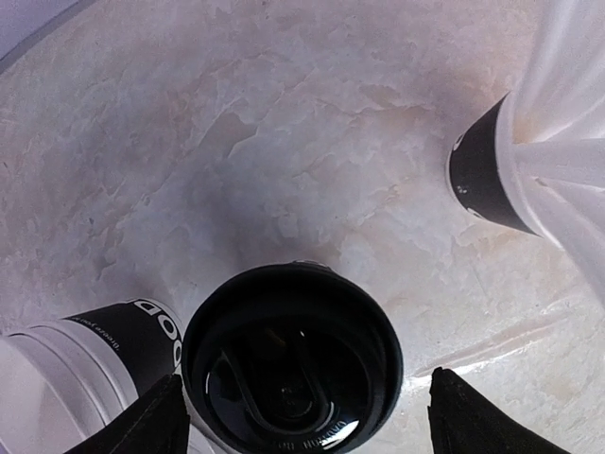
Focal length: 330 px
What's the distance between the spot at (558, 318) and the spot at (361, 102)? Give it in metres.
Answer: 0.238 m.
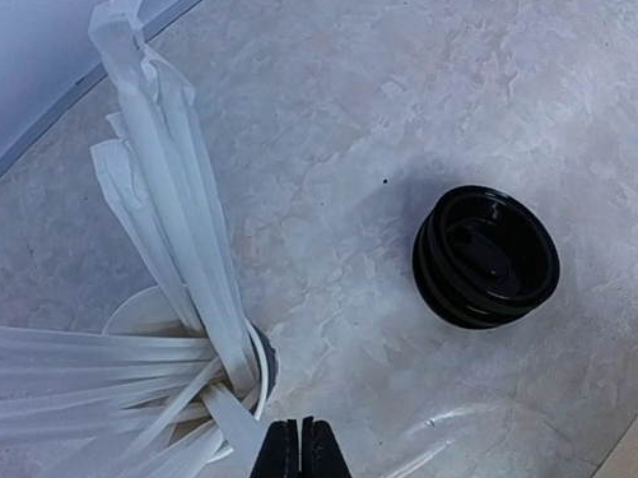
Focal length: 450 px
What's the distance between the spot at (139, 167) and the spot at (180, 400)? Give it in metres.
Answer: 0.135 m.
